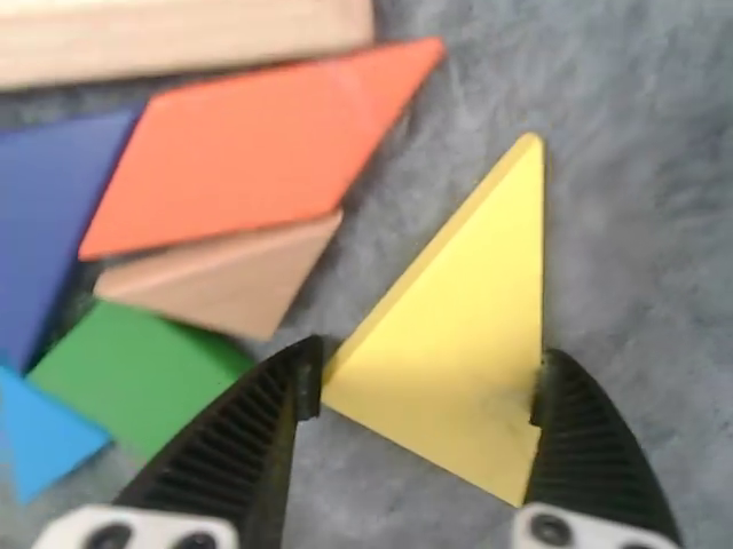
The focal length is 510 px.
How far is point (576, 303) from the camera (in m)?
0.11
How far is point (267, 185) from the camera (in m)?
0.10
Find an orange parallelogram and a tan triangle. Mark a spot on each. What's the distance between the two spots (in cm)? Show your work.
Orange parallelogram: at (259, 153), depth ≈ 9.2 cm
Tan triangle: at (218, 276), depth ≈ 10.2 cm
Gap in the image plane ≈ 2.4 cm
Depth gap = 10.2 - 9.2 = 1.0 cm
Distance = √(gap in the image plane² + depth gap²) = √(2.4² + 1.0²) = 2.6 cm
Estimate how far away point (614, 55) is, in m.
0.09
